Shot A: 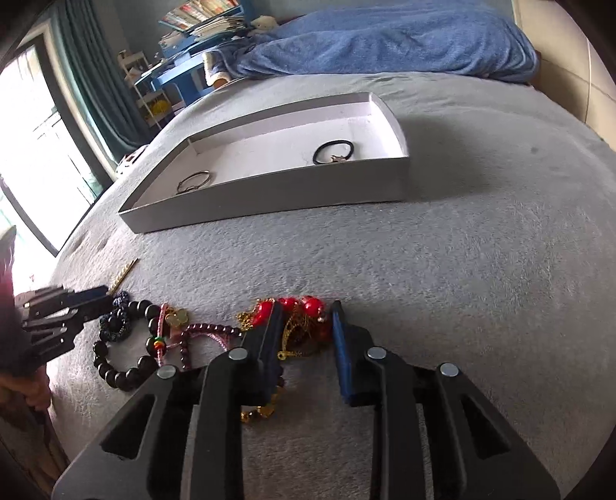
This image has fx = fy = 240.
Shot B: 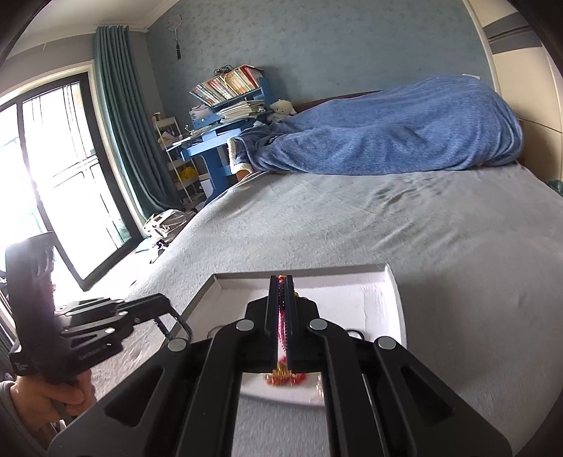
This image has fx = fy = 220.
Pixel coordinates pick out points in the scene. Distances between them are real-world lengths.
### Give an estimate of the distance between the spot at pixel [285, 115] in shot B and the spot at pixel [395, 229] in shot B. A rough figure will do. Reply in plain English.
~1.39 m

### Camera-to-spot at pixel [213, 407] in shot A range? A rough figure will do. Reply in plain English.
The spot at pixel [213, 407] in shot A sits about 0.05 m away.

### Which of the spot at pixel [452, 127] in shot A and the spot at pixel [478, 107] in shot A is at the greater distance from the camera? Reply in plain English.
The spot at pixel [478, 107] in shot A is the farther one.

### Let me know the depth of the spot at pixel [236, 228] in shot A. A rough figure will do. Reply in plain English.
Approximately 0.19 m.

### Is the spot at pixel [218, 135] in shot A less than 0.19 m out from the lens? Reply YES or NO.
NO

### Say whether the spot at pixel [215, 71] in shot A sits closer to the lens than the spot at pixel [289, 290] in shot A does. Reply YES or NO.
NO

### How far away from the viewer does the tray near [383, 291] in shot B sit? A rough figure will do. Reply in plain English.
Depth: 0.27 m.

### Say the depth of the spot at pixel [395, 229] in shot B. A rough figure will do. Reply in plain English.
Roughly 0.40 m.

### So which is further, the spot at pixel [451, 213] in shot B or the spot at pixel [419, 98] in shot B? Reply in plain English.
The spot at pixel [419, 98] in shot B.

